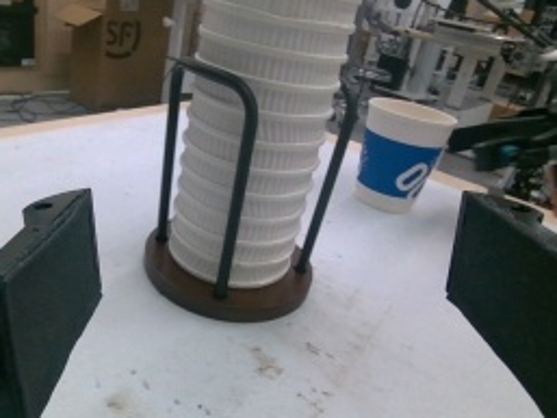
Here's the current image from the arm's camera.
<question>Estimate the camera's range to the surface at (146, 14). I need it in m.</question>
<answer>Around 2.432 m.</answer>
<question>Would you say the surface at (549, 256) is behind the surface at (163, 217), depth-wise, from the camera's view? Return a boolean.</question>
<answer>False</answer>
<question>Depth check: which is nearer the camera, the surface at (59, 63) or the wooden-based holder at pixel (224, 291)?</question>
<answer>The wooden-based holder at pixel (224, 291), by the look of it.</answer>
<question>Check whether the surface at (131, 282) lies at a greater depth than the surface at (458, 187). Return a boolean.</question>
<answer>False</answer>
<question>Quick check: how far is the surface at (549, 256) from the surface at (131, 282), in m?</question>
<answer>~0.229 m</answer>
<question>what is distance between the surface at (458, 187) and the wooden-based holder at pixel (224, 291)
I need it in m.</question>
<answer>It comes to 0.427 m.</answer>
